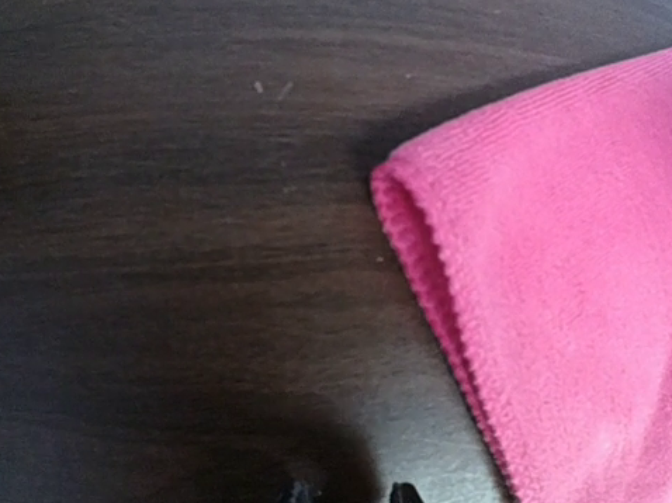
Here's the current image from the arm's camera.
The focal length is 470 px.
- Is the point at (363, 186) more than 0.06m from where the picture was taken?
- yes
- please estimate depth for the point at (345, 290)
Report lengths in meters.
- approx. 0.102m
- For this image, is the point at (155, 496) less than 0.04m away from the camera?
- no
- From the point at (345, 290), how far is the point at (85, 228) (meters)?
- approx. 0.058m
